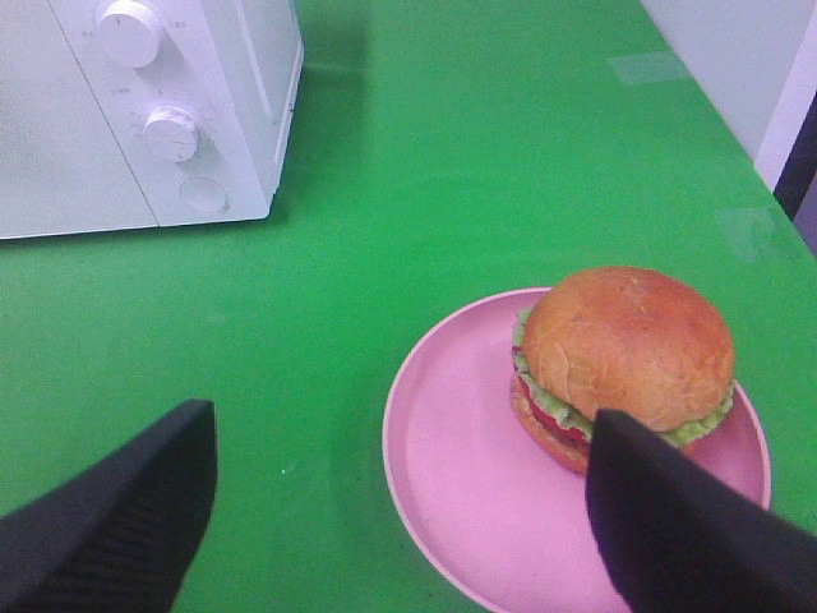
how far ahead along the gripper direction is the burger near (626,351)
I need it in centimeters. 16.5
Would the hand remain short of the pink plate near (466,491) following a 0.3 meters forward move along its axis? No
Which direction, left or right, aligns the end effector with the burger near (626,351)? right
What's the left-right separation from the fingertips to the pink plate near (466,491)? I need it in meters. 0.038 right
